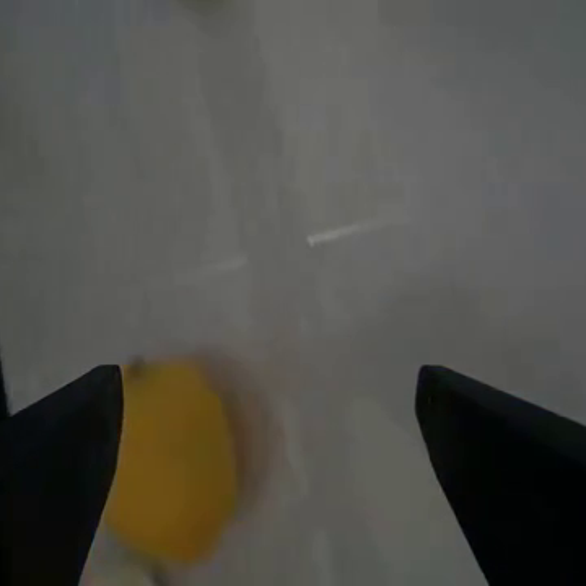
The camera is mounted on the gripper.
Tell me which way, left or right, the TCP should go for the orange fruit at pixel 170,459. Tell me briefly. Looks like left.
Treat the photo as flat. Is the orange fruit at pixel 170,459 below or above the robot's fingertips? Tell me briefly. The orange fruit at pixel 170,459 appears below the robot's fingertips in the photo.
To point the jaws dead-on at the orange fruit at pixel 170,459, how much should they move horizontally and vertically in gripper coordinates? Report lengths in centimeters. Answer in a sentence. Move 2.9 centimetres to the left and 5.7 centimetres down.
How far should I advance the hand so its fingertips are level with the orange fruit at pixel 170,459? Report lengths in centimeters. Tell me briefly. 5.0 centimetres more.
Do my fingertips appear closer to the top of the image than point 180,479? Yes.
